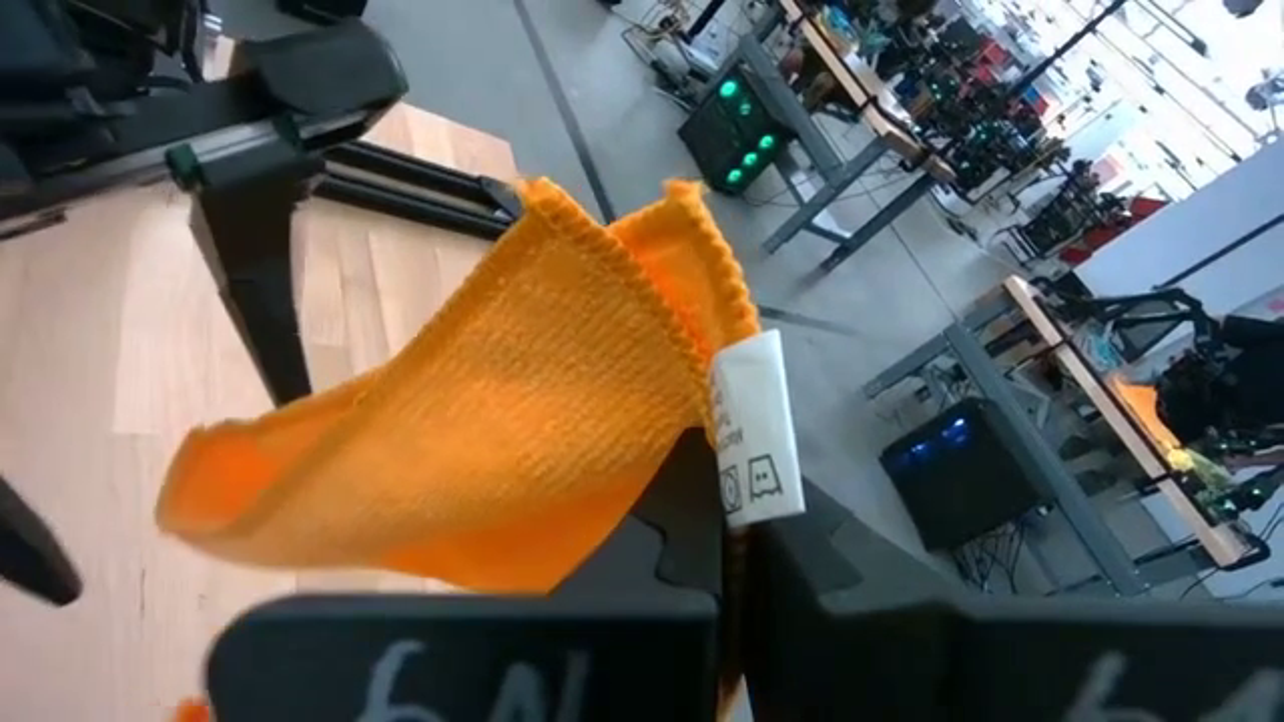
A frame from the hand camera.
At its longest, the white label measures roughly 2 centimeters.
